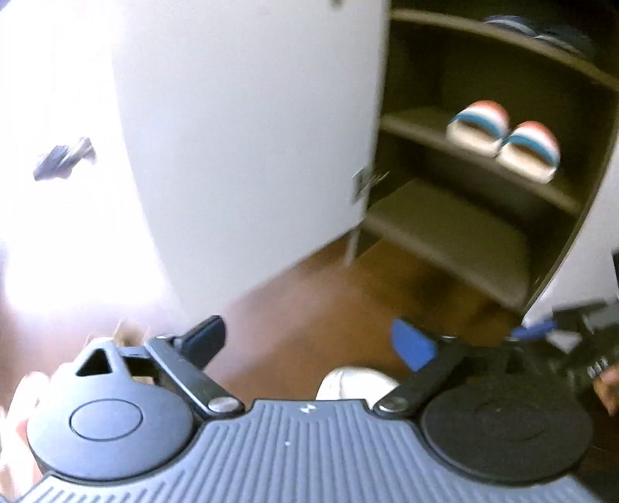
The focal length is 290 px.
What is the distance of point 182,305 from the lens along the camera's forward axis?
333 mm

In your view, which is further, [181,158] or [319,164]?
[319,164]

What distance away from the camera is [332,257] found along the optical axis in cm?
70.3

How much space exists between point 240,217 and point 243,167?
6.4 centimetres

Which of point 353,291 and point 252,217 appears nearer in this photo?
point 252,217

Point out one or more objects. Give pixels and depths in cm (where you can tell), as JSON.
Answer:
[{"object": "white cabinet door", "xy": [247, 128], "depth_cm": 28.7}, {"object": "dark shoe cabinet", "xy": [464, 232]}]

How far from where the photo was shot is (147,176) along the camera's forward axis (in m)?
0.223

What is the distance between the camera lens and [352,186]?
1.643 ft

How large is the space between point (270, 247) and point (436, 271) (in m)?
0.456

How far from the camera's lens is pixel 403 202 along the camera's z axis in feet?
2.023

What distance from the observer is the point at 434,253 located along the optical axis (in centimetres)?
51.2

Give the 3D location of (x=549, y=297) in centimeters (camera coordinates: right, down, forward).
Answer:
(40.6, 6.5, 36.8)

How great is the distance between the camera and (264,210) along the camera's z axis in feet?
1.220

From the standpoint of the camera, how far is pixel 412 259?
709 millimetres

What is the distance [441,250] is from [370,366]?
0.251m

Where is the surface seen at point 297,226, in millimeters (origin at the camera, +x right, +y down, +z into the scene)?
(-22, -50, 441)

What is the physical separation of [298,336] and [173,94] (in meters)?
0.448

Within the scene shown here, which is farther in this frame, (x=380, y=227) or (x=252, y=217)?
(x=380, y=227)
